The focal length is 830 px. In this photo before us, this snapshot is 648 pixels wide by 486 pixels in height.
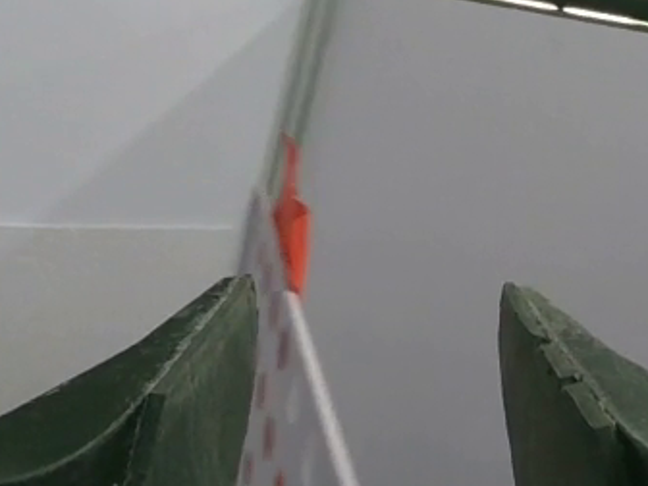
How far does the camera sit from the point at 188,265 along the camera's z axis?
1.069 m

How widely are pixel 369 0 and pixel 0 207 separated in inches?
20.11

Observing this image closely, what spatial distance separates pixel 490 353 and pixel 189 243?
39.4cm

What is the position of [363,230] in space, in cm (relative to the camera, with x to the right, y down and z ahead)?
(5.3, -1.8, 107.3)

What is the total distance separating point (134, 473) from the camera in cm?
7.9

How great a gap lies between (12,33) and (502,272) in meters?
0.583

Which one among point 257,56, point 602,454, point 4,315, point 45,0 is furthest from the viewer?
point 257,56

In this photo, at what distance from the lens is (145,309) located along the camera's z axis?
1.034 metres

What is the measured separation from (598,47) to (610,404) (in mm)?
898

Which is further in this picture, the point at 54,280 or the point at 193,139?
the point at 193,139

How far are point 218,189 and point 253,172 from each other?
0.204ft

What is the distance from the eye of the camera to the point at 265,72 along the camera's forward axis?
106.5cm

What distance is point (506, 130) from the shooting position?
96.5 cm

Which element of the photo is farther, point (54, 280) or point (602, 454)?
point (54, 280)

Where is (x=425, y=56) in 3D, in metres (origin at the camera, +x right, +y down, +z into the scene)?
(0.127, -0.232, 1.016)

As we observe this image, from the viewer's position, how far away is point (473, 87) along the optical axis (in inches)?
38.73

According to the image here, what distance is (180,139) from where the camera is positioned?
0.991 meters

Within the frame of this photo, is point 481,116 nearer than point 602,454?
No

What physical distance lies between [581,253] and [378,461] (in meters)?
0.371

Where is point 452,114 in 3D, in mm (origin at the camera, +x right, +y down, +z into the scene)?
(158, -157, 1001)

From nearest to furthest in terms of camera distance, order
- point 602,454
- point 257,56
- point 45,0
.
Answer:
point 602,454, point 45,0, point 257,56

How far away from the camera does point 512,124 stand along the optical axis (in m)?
0.961

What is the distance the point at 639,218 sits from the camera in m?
0.887
